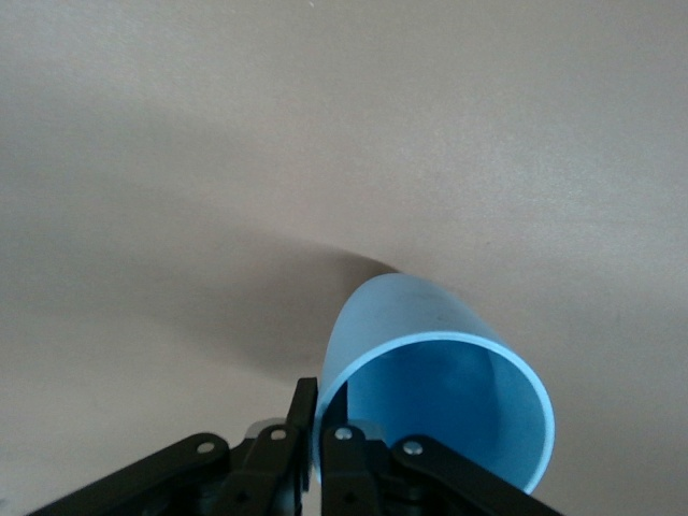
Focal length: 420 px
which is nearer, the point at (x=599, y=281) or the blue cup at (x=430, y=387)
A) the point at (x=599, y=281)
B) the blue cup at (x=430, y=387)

B) the blue cup at (x=430, y=387)

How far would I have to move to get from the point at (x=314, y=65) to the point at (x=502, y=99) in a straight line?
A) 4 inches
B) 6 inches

A) 4 inches

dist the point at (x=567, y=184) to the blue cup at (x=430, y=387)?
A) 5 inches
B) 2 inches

A) 5 inches

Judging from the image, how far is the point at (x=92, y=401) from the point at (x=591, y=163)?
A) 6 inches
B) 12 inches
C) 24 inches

B) 12 inches

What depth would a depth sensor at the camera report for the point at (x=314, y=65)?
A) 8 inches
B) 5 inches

A) 8 inches

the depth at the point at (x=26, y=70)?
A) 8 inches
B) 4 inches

A) 8 inches

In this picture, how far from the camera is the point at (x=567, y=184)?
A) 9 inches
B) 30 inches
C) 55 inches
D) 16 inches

A) 9 inches

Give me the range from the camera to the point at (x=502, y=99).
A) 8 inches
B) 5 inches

A) 8 inches

